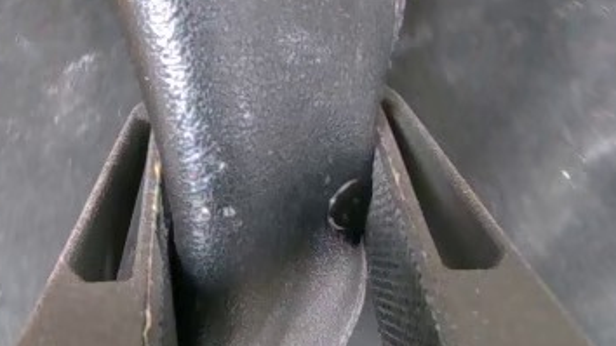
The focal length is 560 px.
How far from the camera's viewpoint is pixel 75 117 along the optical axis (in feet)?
0.46

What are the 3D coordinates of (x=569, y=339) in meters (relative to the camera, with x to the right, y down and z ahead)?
(0.042, 0.027, 0.104)

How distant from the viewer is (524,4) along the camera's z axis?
146 millimetres

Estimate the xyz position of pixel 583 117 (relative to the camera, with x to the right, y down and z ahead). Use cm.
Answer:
(7.2, -1.5, 16.2)

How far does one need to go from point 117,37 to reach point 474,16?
0.09 m

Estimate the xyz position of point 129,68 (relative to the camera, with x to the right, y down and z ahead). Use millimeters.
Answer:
(-45, -26, 137)

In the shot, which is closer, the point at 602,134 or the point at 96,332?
the point at 96,332

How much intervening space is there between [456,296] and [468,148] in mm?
63

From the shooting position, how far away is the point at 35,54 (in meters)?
0.13

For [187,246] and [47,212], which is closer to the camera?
[187,246]

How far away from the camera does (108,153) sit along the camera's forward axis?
0.15 meters

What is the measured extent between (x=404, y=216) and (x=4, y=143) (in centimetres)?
10.4

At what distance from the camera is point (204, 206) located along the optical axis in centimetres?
12.3

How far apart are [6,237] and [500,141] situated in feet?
0.46

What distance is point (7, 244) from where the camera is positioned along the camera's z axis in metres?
0.15

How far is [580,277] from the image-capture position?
0.19 m

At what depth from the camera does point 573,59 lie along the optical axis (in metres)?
0.15

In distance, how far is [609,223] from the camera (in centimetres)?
17.9

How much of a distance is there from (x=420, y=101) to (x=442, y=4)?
25mm

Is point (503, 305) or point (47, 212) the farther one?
point (47, 212)

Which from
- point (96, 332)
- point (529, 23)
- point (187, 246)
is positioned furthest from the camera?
point (529, 23)

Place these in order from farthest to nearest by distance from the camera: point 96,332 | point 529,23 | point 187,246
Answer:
point 529,23
point 187,246
point 96,332

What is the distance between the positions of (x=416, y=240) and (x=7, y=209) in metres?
0.11
